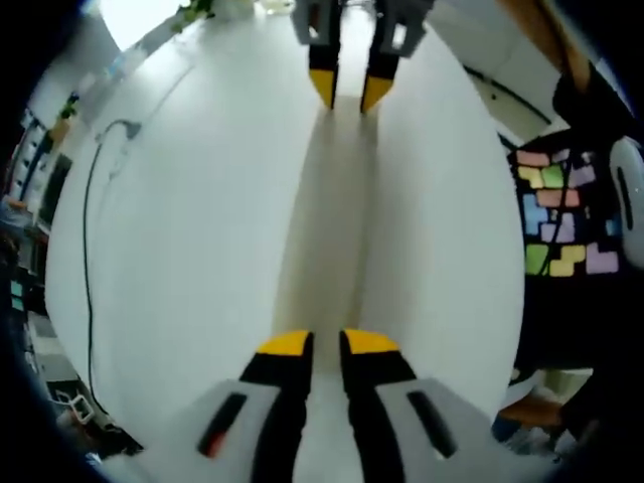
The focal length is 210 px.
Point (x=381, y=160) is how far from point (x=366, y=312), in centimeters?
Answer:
13.0 centimeters
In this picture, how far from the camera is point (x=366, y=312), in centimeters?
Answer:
14.6 centimeters
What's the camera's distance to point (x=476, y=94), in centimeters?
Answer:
21.4 centimeters
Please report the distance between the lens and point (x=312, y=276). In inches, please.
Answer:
5.8 inches
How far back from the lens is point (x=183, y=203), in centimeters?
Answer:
17.6 centimeters
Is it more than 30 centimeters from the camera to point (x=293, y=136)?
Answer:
No
